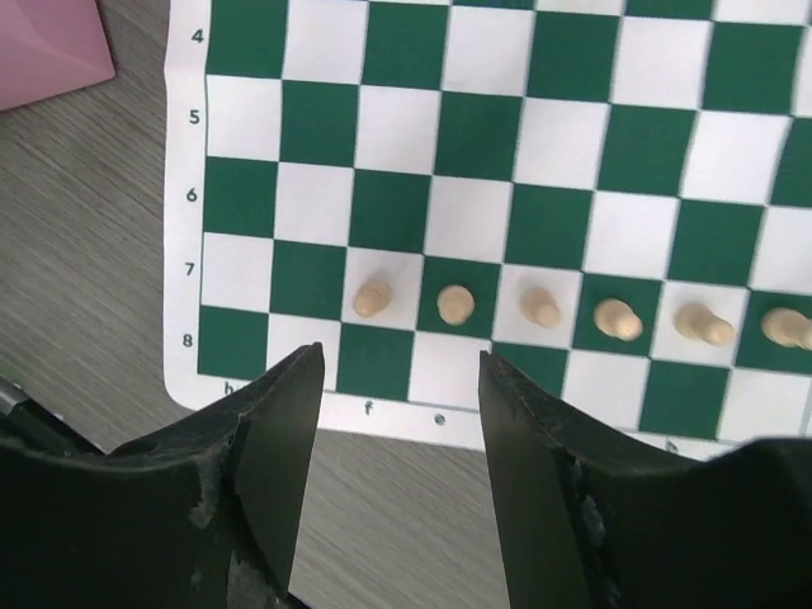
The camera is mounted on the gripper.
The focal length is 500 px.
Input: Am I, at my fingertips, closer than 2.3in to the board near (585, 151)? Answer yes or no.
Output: no
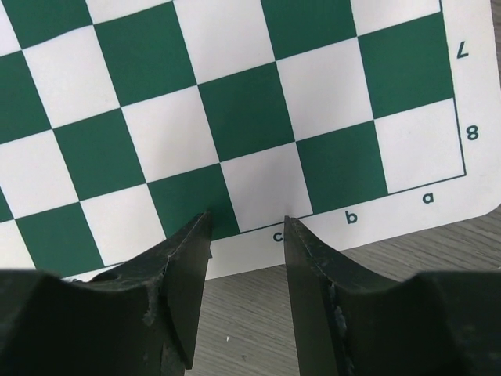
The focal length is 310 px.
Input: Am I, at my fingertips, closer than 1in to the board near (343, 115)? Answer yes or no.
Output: no
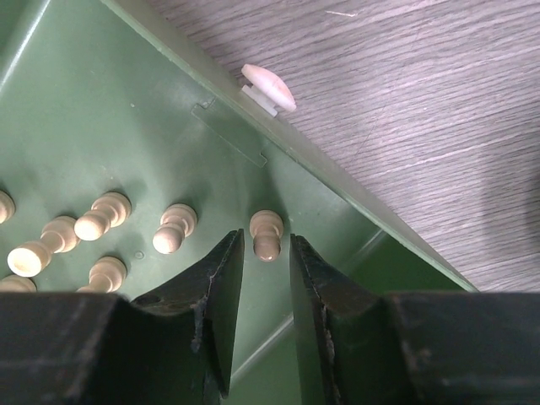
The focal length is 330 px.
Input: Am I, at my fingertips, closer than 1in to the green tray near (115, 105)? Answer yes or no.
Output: no
